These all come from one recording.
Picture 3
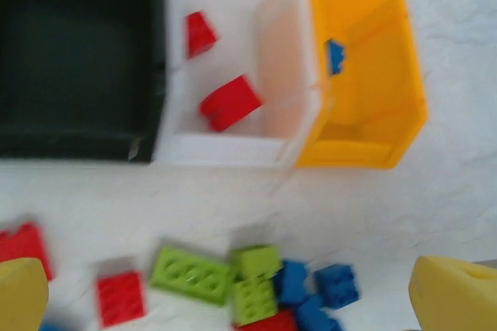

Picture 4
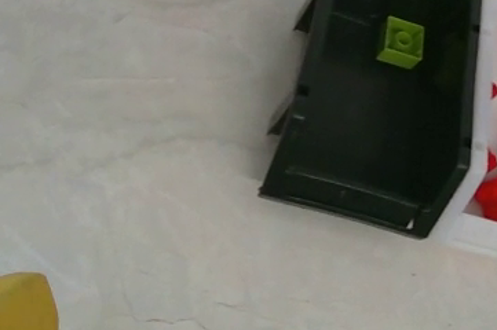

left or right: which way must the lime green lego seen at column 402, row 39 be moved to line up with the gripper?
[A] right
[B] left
B
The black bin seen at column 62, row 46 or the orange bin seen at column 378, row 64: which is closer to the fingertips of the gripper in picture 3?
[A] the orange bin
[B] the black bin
B
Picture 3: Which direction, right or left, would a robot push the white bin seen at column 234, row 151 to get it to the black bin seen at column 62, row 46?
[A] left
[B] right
A
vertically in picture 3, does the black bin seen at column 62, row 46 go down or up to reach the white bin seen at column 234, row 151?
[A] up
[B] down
B
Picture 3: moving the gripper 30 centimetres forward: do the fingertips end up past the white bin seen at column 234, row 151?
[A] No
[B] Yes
B
